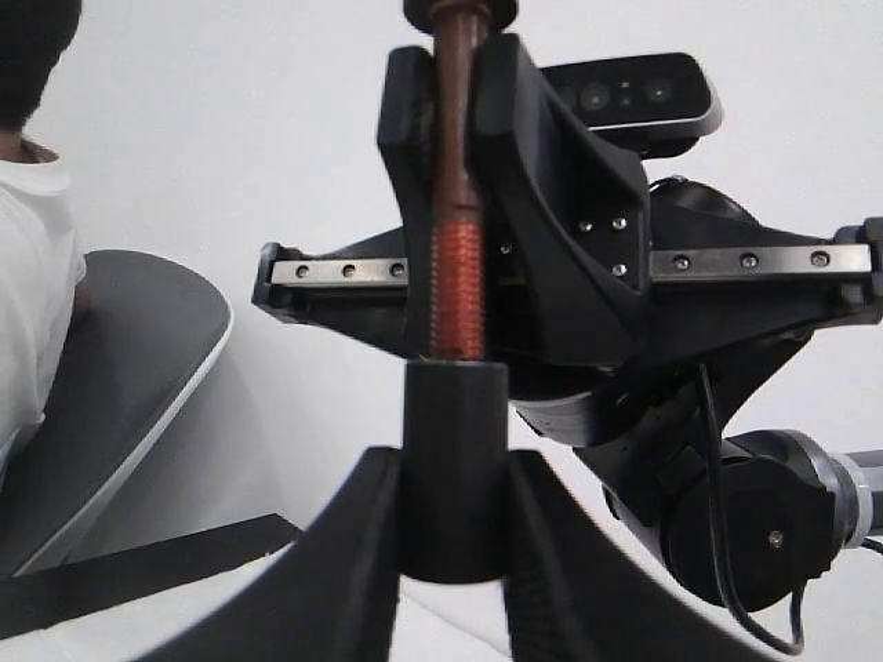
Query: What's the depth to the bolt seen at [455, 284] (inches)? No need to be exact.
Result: 4in
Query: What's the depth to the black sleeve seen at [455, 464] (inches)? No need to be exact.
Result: 4in
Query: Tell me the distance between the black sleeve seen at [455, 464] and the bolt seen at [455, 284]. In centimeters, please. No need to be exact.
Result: 3cm
